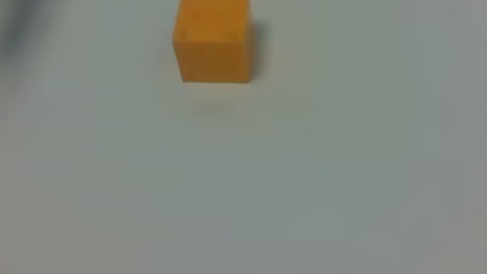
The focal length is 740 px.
The remaining forward travel before the fingers are even with the orange cube is 286 mm.
Seen from the wrist camera, the orange cube is offset from the fingertips by 15 mm to the left.
